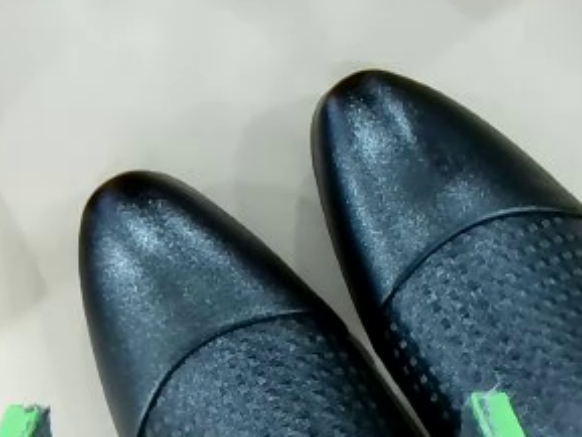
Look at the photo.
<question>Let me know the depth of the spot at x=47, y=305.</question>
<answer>Approximately 253 millimeters.</answer>
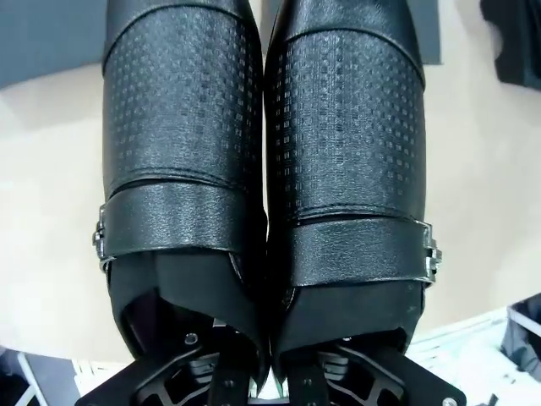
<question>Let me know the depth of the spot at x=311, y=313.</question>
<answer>Approximately 100 millimeters.</answer>
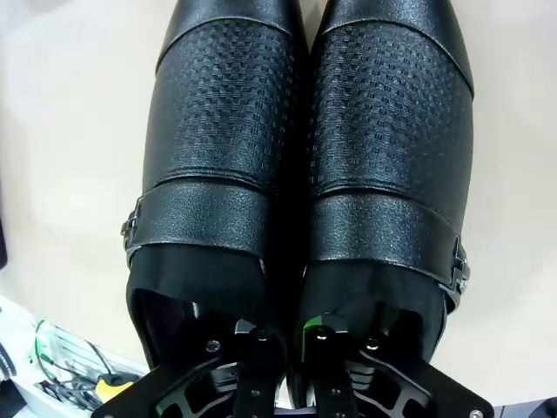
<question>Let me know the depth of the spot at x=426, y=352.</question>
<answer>Approximately 100 millimeters.</answer>
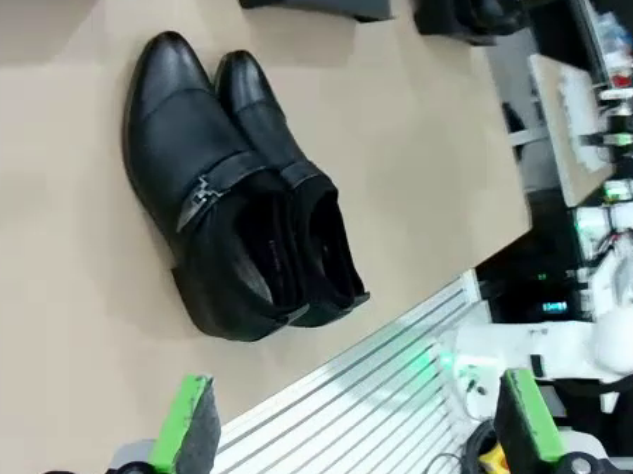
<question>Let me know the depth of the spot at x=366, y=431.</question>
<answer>Approximately 810 millimeters.</answer>
